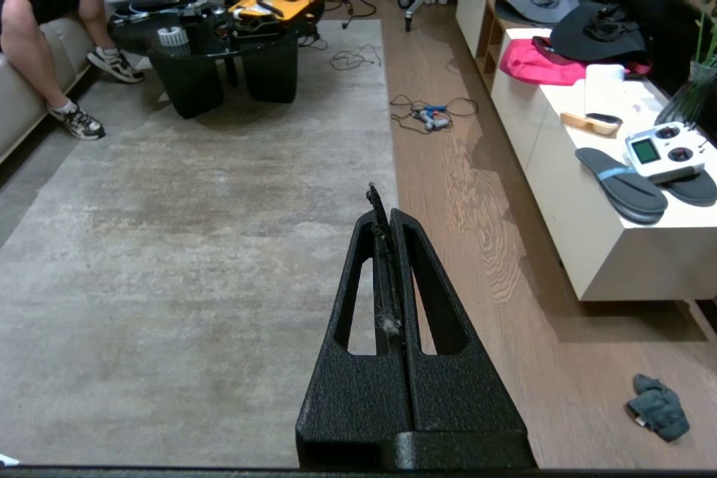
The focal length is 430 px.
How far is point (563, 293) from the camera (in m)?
1.37
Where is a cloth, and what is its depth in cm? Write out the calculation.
Pixel: (657, 405)
Opposite edges: (644, 427), (671, 389)
Size in the image = sqrt((671 - 644)**2 + (427 - 389)**2) = 47 px
Physical size ~ 11.7 cm
Distance from the camera = focal length * physical size / size in the image = 430 * 11.7 / 47 = 107.0 cm
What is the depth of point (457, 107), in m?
2.13
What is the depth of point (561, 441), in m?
1.06
